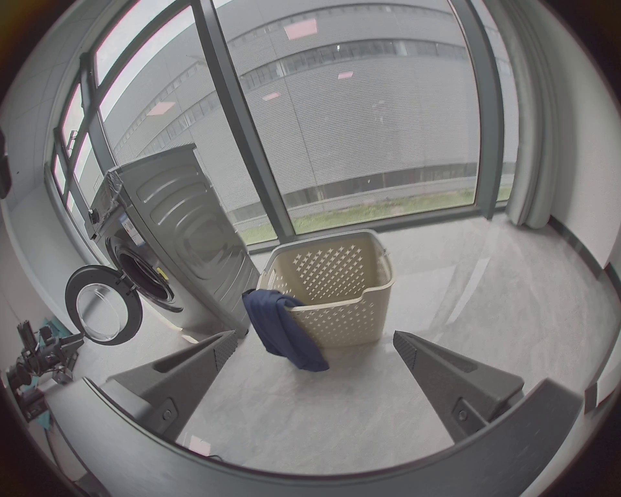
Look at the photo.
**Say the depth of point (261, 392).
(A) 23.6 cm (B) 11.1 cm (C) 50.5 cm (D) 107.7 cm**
C

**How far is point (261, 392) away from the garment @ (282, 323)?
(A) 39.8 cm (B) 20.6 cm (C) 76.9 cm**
A

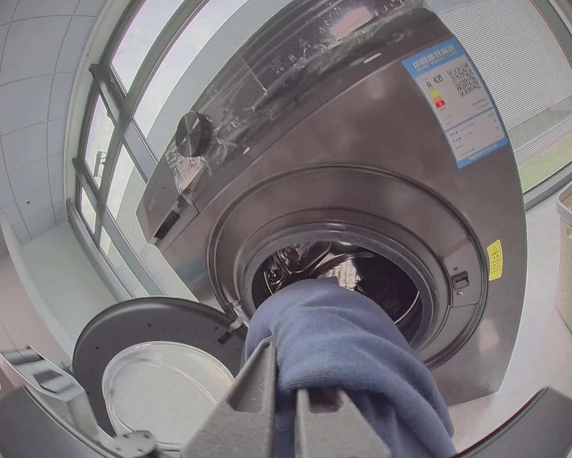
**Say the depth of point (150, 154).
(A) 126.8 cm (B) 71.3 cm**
A

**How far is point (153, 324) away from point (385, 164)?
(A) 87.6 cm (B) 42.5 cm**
B

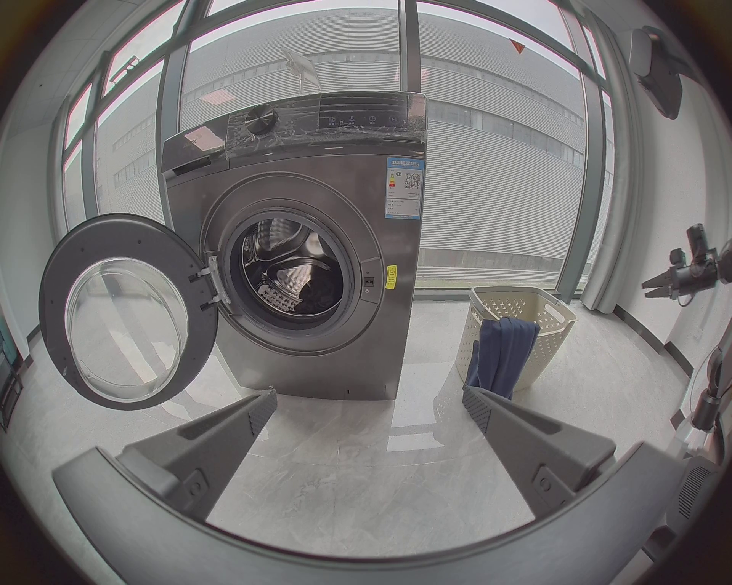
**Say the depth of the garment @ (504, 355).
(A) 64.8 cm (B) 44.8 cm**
B

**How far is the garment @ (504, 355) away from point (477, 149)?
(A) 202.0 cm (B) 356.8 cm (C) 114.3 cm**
C

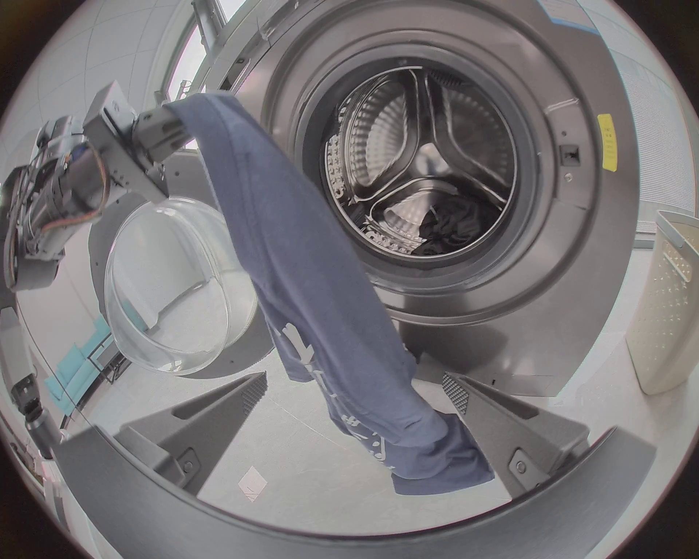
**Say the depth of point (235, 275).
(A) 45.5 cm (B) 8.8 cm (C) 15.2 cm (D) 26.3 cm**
D

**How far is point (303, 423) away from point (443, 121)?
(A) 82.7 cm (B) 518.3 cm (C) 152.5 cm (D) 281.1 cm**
A

